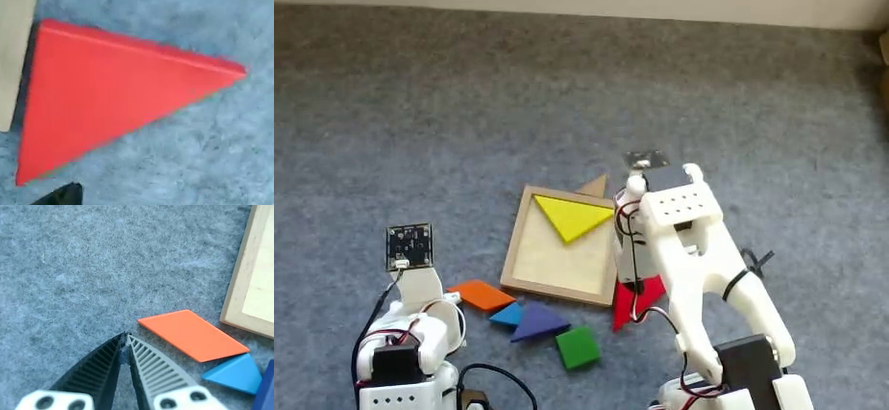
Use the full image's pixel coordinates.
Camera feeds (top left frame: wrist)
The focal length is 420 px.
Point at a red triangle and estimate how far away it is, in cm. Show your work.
Pixel: (98, 89)
Opposite edges: (82, 26), (132, 130)
Apparent span = sqrt((132 - 82)**2 + (130 - 26)**2) = 115 px
True span ~ 4.1 cm
Distance = focal length * true span / apparent span = 420 * 4.1 / 115 = 15.0 cm
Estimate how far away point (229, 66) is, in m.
0.139
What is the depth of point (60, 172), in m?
0.174
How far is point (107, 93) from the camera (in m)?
0.140
